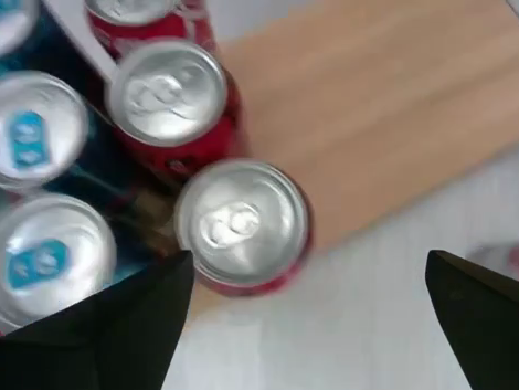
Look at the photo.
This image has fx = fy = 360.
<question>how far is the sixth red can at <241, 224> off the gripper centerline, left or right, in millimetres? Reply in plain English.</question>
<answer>The side offset from the fingertips to the sixth red can at <241, 224> works out to 24 millimeters left.</answer>
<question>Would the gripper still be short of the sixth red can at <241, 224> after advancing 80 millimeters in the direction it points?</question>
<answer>nope</answer>
